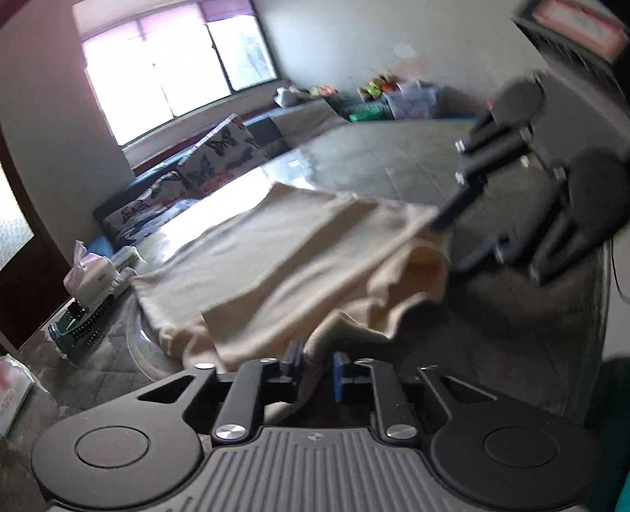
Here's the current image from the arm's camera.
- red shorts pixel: red shorts not visible
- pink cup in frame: no
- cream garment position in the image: (299, 252)
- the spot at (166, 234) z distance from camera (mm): 526
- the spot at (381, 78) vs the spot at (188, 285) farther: spot at (381, 78)
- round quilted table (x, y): (394, 166)
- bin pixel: (394, 99)
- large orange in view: no
